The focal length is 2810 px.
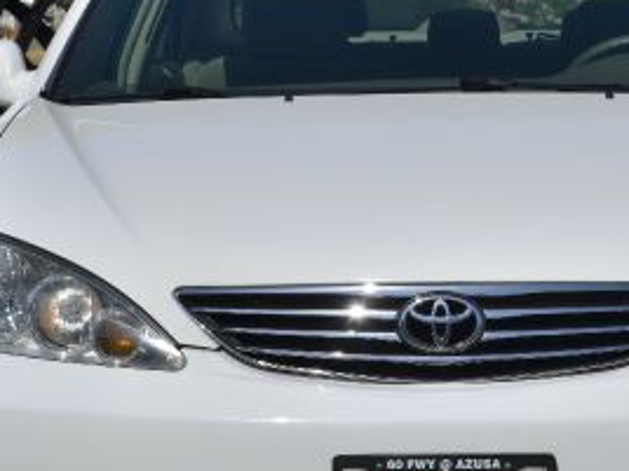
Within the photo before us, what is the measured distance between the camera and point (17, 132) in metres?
5.47

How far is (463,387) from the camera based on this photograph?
451cm

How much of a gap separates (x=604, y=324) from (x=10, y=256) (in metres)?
1.04

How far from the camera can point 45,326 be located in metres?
4.74

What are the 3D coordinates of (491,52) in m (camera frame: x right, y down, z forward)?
(0.37, -0.39, 5.90)

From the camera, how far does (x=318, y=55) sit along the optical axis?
19.5ft

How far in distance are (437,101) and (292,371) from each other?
108 centimetres

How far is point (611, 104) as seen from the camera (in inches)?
215

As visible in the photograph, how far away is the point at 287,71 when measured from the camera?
589 centimetres

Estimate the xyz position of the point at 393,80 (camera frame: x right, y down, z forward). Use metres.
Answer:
(0.16, -0.32, 5.77)

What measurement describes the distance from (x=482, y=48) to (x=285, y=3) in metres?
0.46

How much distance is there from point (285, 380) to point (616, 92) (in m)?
1.36

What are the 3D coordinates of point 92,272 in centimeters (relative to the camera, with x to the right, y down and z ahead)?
(-37, 6, 473)

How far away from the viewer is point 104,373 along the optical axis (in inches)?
182

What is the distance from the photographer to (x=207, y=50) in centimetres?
612

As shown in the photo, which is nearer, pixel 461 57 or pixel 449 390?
pixel 449 390

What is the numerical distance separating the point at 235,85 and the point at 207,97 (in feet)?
0.53

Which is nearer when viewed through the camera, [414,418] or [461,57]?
[414,418]

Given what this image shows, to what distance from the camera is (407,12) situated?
6.21 m

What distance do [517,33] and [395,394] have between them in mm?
1747
